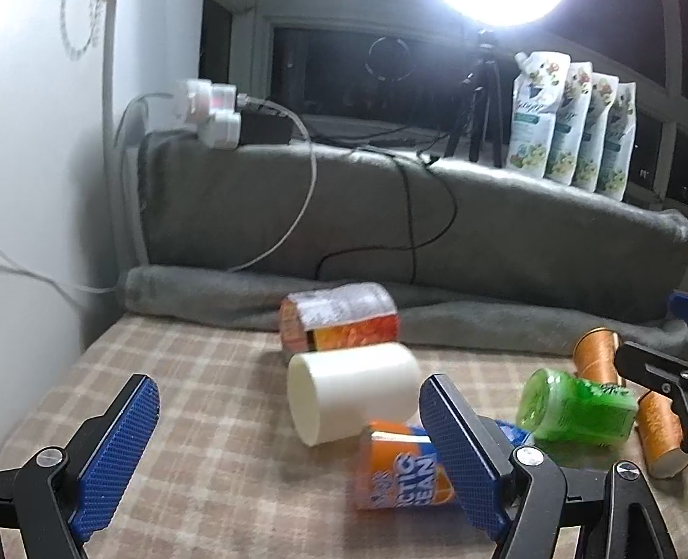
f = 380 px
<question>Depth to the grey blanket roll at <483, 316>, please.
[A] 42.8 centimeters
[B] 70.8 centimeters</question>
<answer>A</answer>
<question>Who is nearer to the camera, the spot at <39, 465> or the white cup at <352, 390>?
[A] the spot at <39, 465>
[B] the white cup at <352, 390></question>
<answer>A</answer>
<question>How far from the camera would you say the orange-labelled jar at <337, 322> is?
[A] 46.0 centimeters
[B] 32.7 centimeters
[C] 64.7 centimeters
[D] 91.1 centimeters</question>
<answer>B</answer>
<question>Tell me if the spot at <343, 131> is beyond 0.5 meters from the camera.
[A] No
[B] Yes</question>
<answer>B</answer>
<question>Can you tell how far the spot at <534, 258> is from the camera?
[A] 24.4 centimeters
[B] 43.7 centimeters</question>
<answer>B</answer>
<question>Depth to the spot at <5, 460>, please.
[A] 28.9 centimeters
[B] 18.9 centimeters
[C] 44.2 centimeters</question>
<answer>B</answer>
